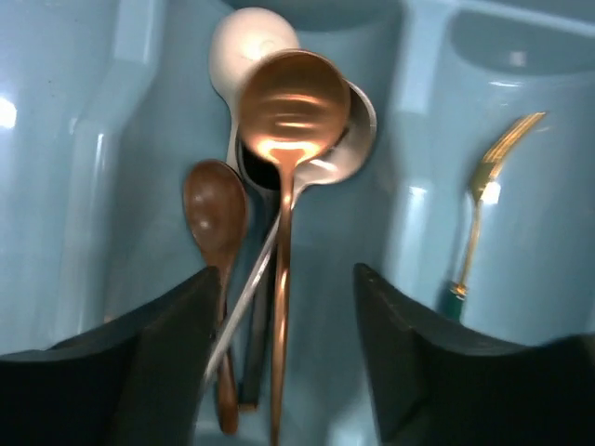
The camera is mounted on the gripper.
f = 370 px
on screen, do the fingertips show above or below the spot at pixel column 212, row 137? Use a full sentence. The fingertips appear below the spot at pixel column 212, row 137 in the image.
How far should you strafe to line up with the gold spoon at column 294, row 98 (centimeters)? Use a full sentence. With respect to the gripper tips, the lateral displacement of the gold spoon at column 294, row 98 is 0.3 cm to the right.
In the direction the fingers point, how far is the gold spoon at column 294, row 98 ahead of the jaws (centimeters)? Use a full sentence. The gold spoon at column 294, row 98 lies ahead of the gripper tips, along the gripper axis, by 6.3 cm.
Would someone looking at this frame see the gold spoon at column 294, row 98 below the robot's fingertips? No.
